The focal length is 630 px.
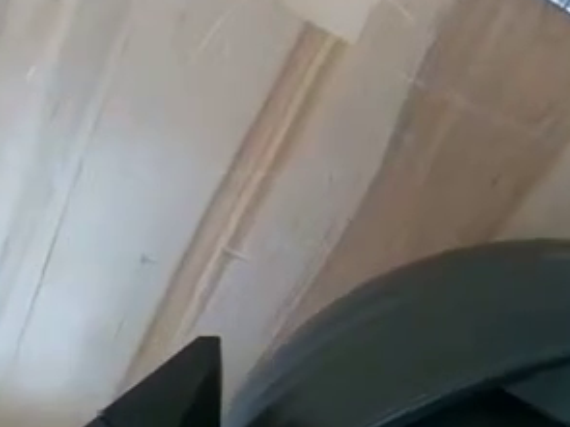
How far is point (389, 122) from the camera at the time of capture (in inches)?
6.15

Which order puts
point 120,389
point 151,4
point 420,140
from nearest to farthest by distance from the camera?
1. point 151,4
2. point 420,140
3. point 120,389

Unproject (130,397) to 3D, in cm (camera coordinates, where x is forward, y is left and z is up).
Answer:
(7.8, 2.0, -2.4)

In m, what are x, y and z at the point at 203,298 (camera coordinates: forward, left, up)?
(0.171, 0.022, -0.024)

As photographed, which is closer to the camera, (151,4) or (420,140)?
(151,4)

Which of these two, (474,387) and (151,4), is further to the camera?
(151,4)

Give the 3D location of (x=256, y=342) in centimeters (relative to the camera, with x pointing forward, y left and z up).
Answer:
(17.8, 0.9, -3.7)

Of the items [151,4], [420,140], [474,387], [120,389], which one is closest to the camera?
[474,387]

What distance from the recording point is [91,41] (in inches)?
5.51

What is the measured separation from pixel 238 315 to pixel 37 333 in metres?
0.056

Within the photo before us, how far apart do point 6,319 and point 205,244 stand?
0.059 meters

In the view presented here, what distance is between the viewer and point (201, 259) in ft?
0.544

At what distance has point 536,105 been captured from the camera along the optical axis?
159 millimetres

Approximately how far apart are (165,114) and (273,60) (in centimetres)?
2.8

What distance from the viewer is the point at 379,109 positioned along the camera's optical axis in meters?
0.155

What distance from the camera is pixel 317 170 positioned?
0.523 ft

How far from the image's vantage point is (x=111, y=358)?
175mm

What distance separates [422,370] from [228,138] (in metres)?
0.085

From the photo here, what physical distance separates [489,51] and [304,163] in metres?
0.051

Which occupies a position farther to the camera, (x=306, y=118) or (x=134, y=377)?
(x=134, y=377)

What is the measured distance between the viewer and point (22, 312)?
0.543ft

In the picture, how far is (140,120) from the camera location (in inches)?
5.84
